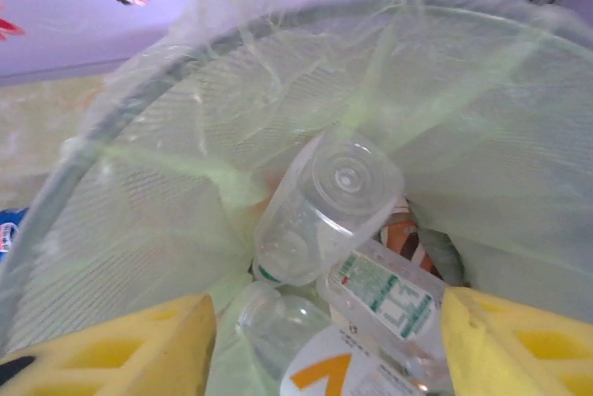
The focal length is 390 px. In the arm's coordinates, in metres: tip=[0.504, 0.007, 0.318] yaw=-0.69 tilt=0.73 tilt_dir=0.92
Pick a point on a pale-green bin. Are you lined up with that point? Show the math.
Pale-green bin: at (297, 45)
Spot straight below the gripper: (337, 286)
Offset right in the image ≈ -0.010 m
Offset up in the image ≈ 0.092 m
Image right, in the arm's axes = (cos(yaw), sin(yaw)) = (cos(-0.69), sin(-0.69)) = (0.771, -0.637)
Image up, in the arm's axes = (-sin(yaw), cos(yaw)) = (0.637, 0.771)
Move = offset right × image right + offset up × image up = -0.010 × (0.771, -0.637) + 0.092 × (0.637, 0.771) = (0.051, 0.077) m
Goal = tip + move = (0.504, 0.007) + (0.051, 0.077) = (0.555, 0.084) m
Distance to move = √(0.051² + 0.077²) = 0.092 m
Lined up (within 0.02 m)? 0.092 ≥ 0.02, so no
